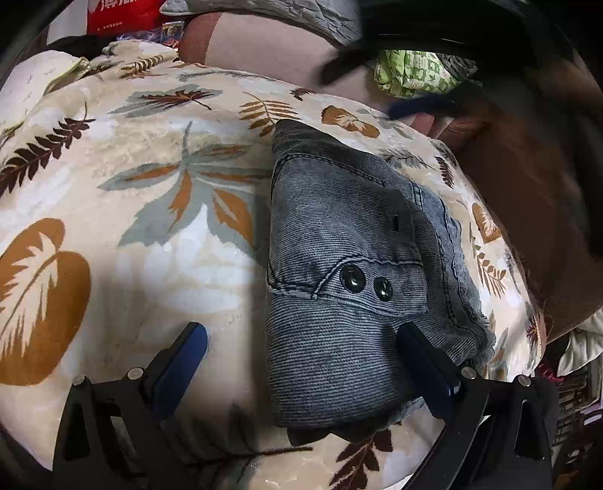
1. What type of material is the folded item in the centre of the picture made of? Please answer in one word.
Denim
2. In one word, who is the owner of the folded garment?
Unknown
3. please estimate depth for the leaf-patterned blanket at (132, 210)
5.2 in.
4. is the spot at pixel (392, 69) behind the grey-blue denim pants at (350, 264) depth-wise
Yes.
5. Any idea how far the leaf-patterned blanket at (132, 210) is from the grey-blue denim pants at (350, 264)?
6.0 in.
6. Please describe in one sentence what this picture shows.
A folded piece of grey denim clothing with dark buttons lies on a cream fabric printed with leaves, with black gripper jaws in the foreground and another dark, blurred device at the upper right.
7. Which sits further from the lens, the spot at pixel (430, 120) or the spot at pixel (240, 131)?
The spot at pixel (430, 120).
